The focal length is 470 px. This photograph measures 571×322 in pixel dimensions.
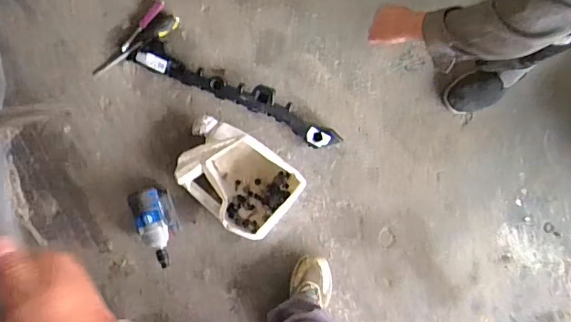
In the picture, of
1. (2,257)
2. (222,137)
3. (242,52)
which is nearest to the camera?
(2,257)

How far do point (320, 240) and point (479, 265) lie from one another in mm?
447

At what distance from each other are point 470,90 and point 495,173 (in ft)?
0.791

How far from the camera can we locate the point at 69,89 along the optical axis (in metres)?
1.180

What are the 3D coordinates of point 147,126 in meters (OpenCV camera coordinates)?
(-0.354, -0.090, 1.213)

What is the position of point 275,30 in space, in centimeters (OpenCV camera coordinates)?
(-2.6, -35.3, 127.4)

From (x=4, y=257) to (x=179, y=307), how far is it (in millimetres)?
860

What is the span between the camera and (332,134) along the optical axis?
4.025ft

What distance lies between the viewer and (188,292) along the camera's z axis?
1.189 m

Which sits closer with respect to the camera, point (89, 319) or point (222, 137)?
point (89, 319)

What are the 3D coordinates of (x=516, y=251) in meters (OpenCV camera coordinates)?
(0.642, 0.252, 1.311)

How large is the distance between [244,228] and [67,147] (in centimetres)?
48.4

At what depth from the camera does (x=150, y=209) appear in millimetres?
958

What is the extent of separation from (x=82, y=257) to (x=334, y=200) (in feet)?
2.138

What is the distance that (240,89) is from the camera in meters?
1.217

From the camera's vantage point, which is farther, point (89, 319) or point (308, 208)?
point (308, 208)

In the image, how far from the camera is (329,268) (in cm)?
121.8

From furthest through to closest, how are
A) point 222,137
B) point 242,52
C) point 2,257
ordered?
point 242,52, point 222,137, point 2,257

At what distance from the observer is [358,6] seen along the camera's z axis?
1.313m

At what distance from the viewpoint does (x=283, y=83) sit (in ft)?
4.150

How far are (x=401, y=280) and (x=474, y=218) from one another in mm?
266

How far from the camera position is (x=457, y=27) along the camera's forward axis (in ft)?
3.047
